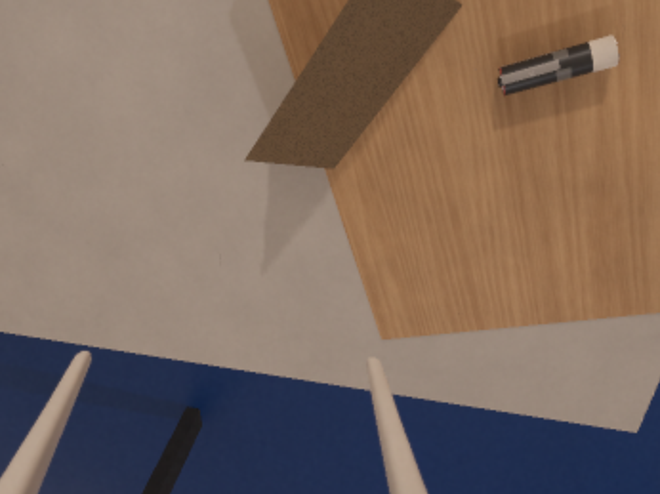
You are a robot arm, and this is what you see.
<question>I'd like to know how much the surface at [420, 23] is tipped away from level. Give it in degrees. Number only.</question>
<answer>49</answer>
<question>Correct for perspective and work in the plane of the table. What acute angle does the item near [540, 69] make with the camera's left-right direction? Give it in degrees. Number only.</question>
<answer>18</answer>
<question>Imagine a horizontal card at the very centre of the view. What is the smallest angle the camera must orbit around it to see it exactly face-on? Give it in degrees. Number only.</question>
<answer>34</answer>
